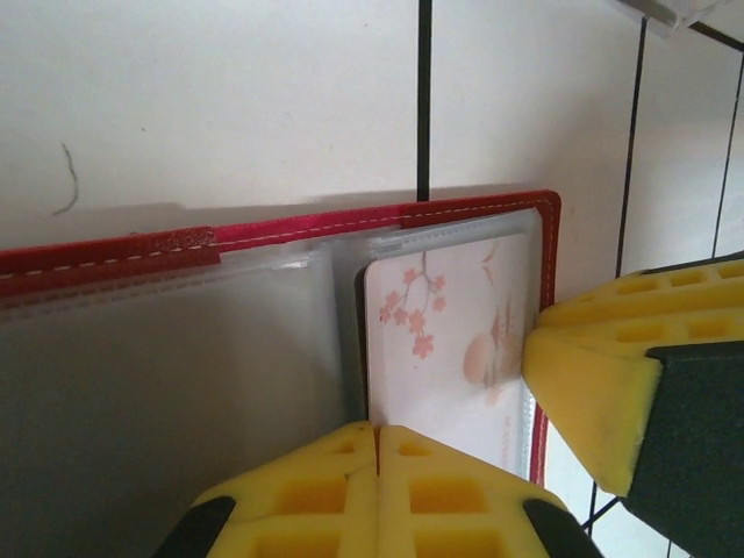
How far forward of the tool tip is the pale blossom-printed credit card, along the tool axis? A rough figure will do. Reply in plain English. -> Along where the gripper points, the separation between its tips and the pale blossom-printed credit card is 2cm.
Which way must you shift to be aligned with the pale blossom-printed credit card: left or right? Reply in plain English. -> With the gripper as reference, the pale blossom-printed credit card sits to the right.
